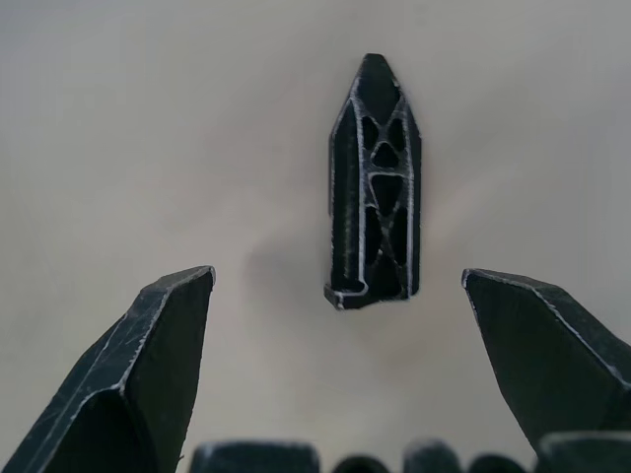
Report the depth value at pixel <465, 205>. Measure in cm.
11.6cm
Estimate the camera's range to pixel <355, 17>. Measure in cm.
11.1cm
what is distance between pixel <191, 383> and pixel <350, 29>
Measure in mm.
105mm
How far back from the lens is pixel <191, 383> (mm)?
88mm
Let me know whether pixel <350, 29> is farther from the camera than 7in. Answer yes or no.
no
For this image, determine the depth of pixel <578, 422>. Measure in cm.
6.3cm
